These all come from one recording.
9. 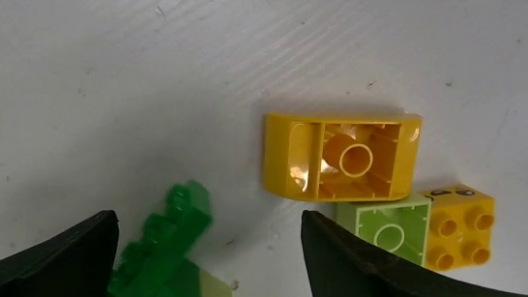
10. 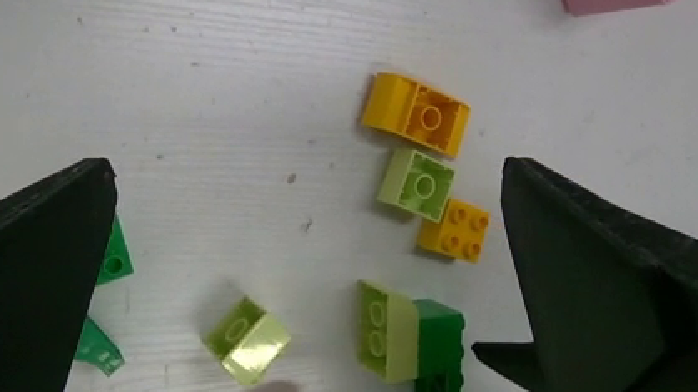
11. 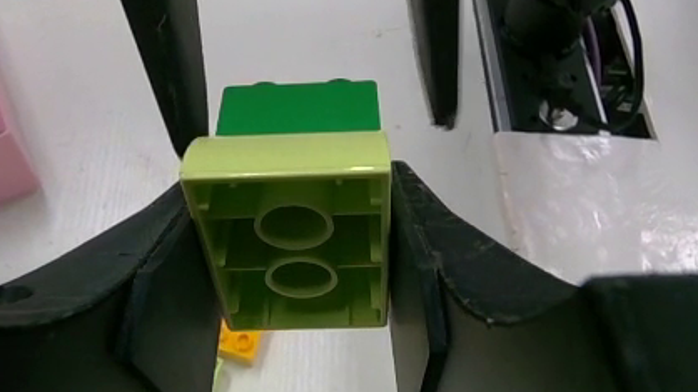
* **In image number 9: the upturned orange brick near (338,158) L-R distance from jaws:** 5.0 centimeters to the right
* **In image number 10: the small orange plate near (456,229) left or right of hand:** right
